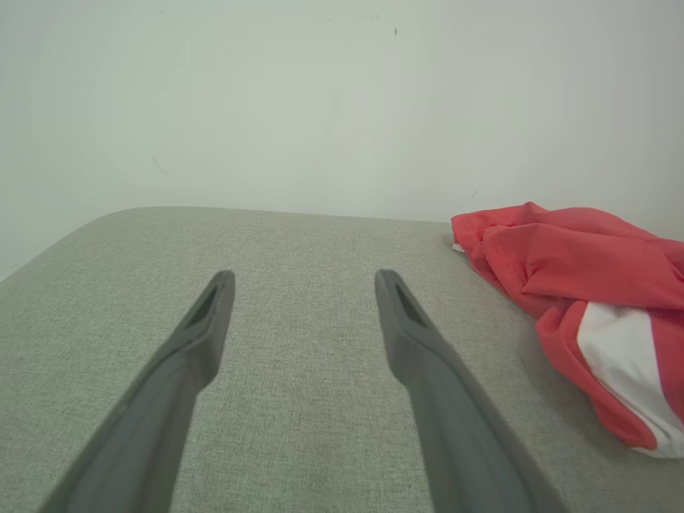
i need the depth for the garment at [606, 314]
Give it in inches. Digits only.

9.7

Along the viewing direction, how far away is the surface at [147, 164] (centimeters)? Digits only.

59.5

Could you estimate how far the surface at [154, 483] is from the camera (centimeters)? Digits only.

5.5

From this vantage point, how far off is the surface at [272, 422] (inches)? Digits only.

8.0

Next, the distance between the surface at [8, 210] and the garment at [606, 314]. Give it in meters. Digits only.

0.925

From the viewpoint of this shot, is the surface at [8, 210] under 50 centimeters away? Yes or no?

No.

